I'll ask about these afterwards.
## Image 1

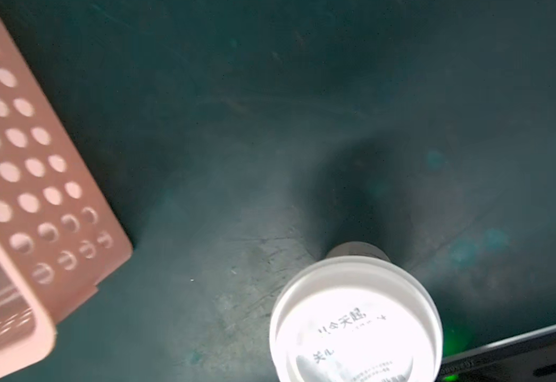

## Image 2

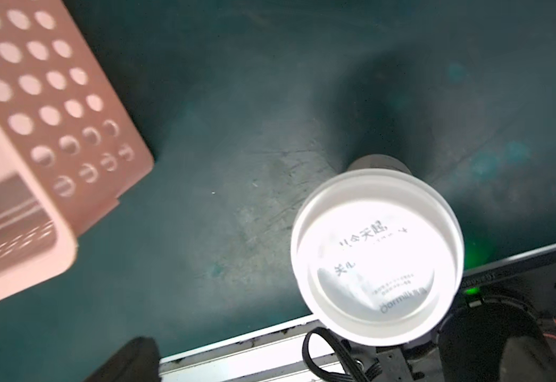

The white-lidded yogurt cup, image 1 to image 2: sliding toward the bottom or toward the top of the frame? Toward the top
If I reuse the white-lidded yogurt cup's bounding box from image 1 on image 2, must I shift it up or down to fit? Up
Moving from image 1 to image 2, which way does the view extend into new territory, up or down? Down
